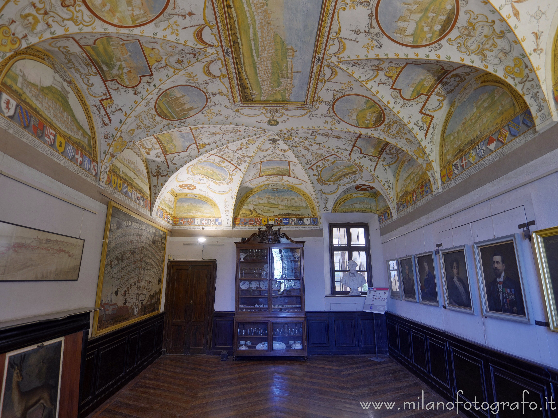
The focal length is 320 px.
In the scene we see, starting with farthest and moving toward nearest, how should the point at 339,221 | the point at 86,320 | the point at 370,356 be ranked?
the point at 339,221, the point at 370,356, the point at 86,320

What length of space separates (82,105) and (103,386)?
15.9 ft

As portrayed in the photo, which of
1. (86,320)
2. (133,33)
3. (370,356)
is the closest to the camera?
(133,33)

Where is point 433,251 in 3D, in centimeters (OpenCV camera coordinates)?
(301, 84, 614)

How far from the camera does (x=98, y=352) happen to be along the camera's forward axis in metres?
5.42

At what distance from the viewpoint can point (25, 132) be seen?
391cm

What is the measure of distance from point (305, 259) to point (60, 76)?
24.7 ft

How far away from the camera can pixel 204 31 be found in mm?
4285

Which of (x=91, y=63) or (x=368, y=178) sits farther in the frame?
(x=368, y=178)

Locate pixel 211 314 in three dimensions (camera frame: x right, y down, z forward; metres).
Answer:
(-2.00, 3.14, 9.34)

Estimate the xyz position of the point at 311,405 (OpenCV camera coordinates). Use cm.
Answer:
(56, 340, 545)

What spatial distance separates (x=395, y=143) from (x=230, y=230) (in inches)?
225

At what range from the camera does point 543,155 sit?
3539 millimetres

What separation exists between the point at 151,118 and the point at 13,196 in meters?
2.86

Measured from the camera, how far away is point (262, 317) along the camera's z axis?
29.1 feet

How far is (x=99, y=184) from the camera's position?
564cm

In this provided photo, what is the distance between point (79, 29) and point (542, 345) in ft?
21.8

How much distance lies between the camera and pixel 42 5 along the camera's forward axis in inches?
141

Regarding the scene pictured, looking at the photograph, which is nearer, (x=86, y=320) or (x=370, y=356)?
(x=86, y=320)

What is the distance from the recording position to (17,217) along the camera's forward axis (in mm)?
3775

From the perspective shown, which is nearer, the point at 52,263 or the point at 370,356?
the point at 52,263

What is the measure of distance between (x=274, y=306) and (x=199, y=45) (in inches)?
276

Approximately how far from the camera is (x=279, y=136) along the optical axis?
24.5 feet
